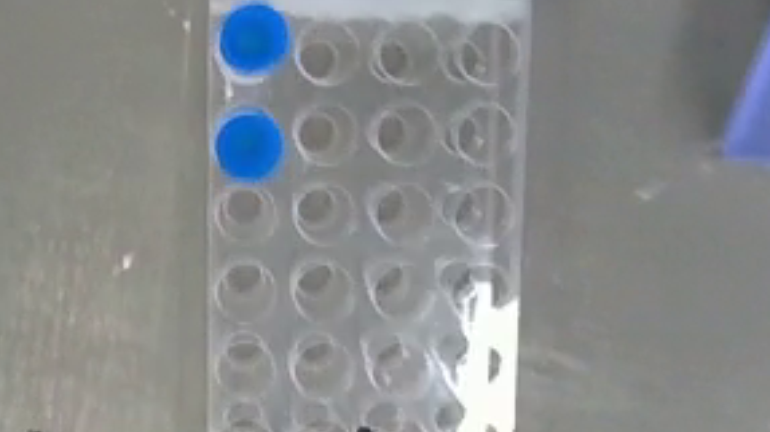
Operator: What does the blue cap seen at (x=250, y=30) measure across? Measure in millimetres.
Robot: 13
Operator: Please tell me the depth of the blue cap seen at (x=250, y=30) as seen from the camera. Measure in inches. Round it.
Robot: 8
